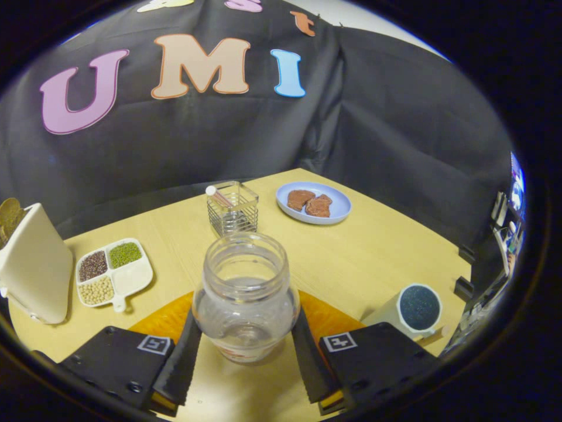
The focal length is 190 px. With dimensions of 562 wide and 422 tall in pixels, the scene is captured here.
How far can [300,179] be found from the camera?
2.363 feet

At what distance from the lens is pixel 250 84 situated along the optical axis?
53.6 cm

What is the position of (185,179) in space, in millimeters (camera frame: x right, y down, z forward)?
(-302, -122, 558)

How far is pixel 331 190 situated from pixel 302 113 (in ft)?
1.53

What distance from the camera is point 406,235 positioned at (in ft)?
1.62

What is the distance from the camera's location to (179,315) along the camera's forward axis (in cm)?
8.9

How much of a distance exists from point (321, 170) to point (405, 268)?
0.85m

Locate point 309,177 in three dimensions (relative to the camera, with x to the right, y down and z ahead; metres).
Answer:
(0.118, -0.154, 0.755)

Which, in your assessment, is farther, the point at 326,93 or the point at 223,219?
the point at 326,93

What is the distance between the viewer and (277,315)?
0.290 feet

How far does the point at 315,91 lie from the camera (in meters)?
0.77

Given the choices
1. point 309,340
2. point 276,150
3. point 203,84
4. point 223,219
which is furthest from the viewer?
point 276,150

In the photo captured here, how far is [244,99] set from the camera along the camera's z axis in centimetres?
55.8

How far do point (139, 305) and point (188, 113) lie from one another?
1.844ft

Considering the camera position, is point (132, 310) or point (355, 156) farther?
point (355, 156)

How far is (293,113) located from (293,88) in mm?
139

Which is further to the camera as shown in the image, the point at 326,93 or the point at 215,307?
the point at 326,93

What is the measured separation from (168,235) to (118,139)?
1.129 feet

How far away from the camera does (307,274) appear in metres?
0.32

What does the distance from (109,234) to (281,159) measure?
28.46 inches

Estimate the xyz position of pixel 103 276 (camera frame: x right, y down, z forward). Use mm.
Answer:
(-289, 126, 197)

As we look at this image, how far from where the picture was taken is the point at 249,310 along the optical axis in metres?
0.08

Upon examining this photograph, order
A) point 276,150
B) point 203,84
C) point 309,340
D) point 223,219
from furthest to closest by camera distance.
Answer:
point 276,150 > point 203,84 > point 223,219 > point 309,340
